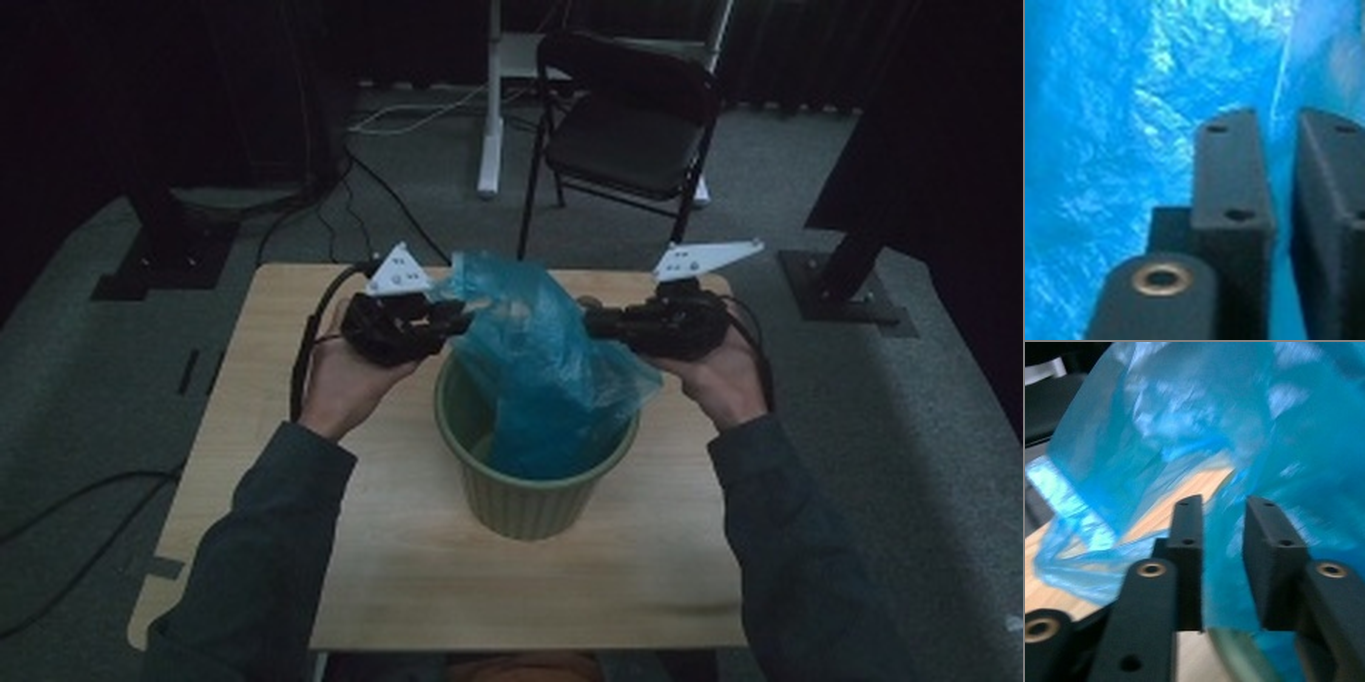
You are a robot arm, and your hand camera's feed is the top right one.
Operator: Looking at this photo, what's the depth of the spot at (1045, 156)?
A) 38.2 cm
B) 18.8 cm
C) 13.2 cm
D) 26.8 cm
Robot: C
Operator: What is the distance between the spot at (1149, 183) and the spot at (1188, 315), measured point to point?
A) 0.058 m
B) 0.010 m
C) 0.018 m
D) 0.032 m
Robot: A
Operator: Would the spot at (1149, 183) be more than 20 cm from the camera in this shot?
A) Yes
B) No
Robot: B
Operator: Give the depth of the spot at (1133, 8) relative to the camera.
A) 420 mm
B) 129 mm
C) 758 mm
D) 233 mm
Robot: B
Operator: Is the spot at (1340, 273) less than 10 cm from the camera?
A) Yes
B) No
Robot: A
